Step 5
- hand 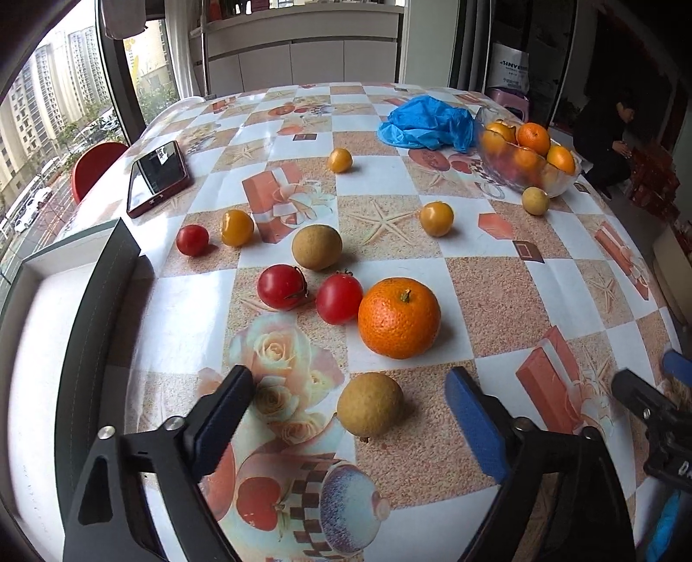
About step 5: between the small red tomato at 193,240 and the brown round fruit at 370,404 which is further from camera The small red tomato
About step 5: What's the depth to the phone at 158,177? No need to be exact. 9 inches
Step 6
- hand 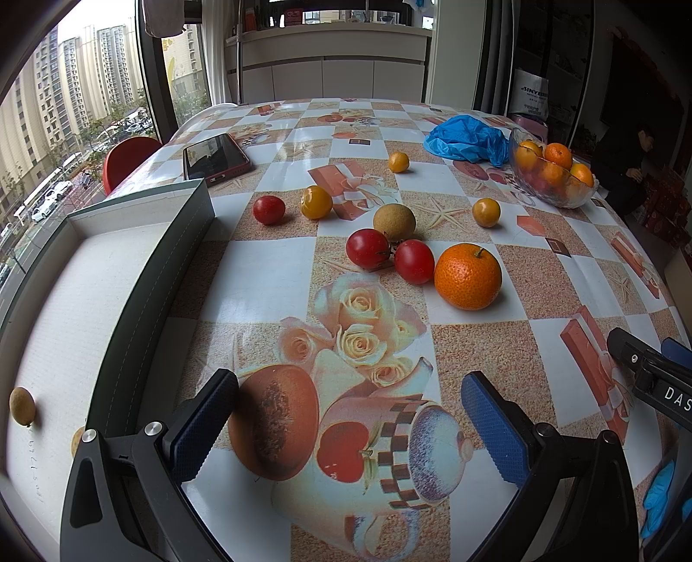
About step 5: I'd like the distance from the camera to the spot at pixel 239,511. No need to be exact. 3 inches
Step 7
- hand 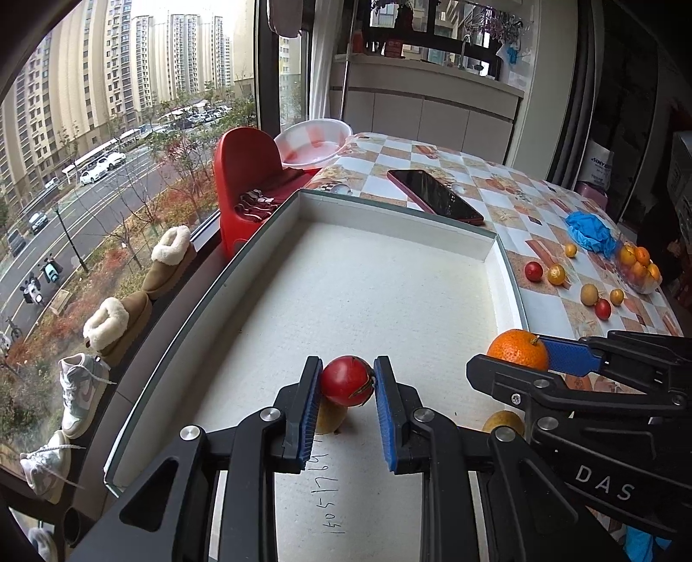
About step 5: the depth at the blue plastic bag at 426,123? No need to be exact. 9 inches
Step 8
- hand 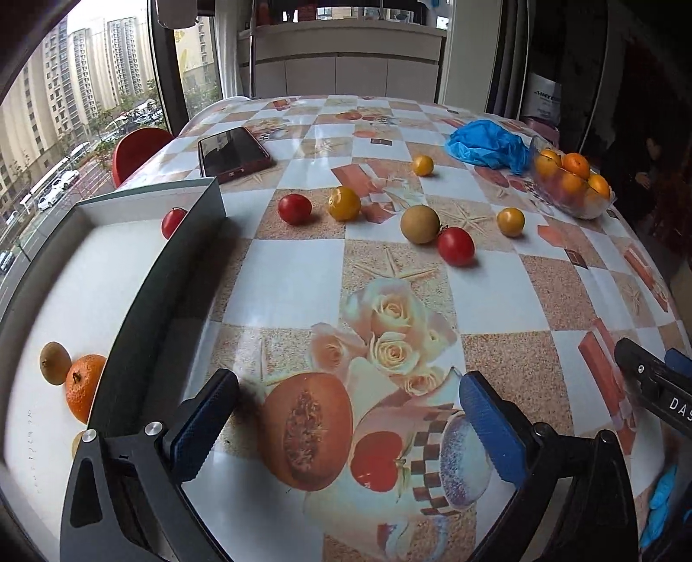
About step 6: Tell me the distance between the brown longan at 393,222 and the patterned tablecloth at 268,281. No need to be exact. 3 inches
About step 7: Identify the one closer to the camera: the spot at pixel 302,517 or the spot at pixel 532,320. The spot at pixel 302,517
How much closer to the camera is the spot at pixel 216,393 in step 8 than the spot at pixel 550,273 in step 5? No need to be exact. 3 inches
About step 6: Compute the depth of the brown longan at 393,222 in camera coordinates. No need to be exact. 6 inches
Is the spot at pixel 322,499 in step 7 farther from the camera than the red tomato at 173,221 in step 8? No
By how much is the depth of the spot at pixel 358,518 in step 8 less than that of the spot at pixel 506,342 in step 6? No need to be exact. 2 inches
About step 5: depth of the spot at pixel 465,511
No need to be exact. 3 inches
